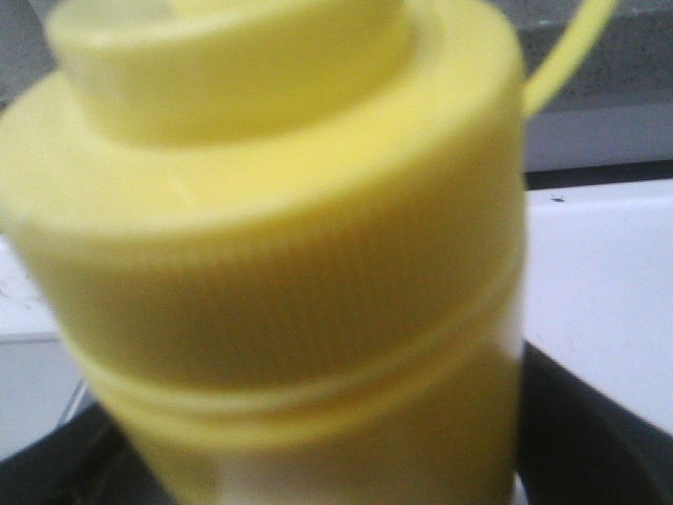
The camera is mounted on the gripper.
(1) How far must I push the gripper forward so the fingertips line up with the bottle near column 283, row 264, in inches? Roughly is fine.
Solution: 4 inches more.
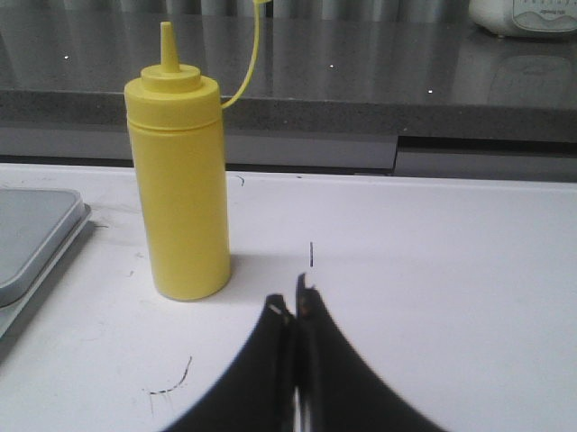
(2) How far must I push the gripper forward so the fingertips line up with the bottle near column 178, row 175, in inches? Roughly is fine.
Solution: 7 inches more.
